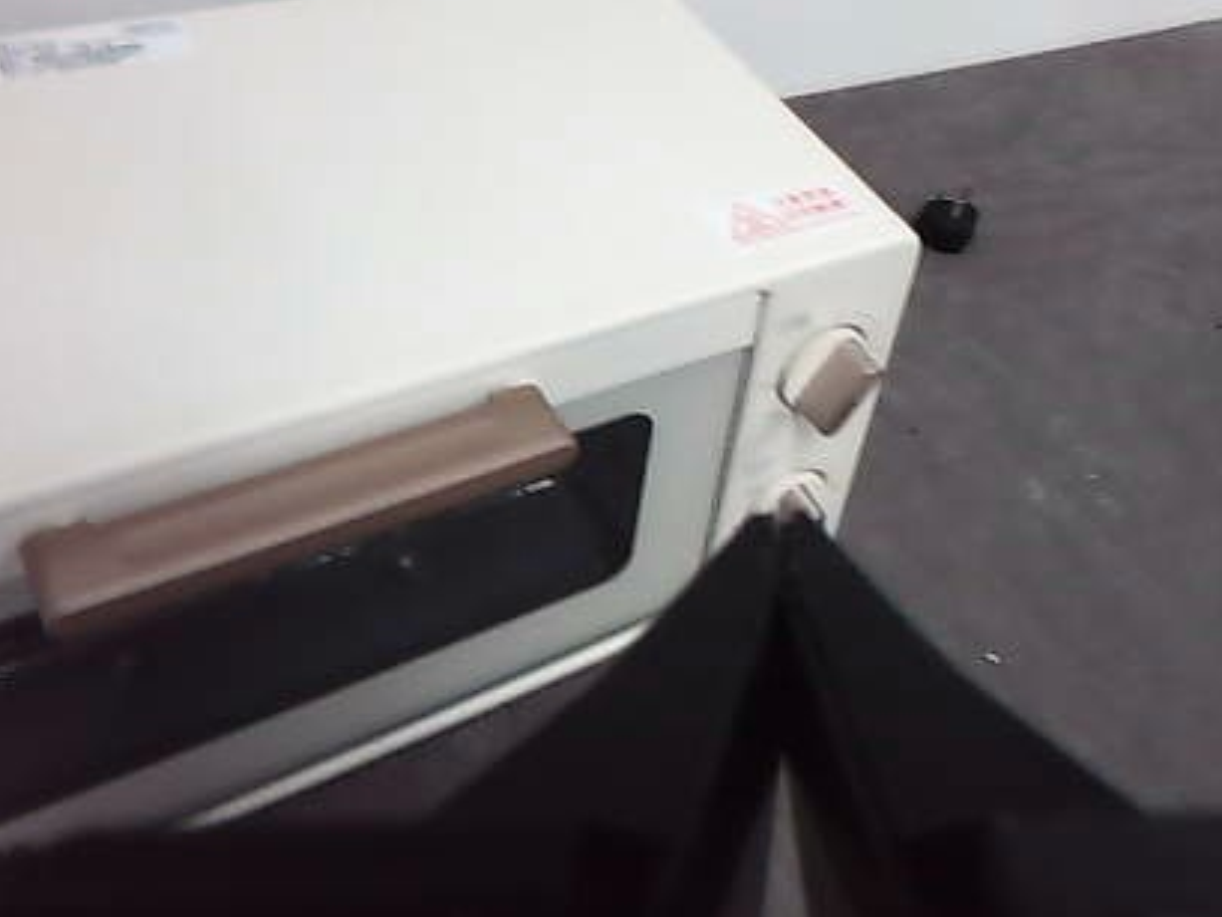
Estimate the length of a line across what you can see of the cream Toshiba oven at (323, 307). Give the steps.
Actual span ≈ 27.3 cm
Edge pixels: (284, 1), (381, 750)
Apparent span = √((381 − 284)² + (750 − 1)²) = 755 px
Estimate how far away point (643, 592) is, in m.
0.515
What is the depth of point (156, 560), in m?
0.329
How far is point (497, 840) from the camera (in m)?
0.057
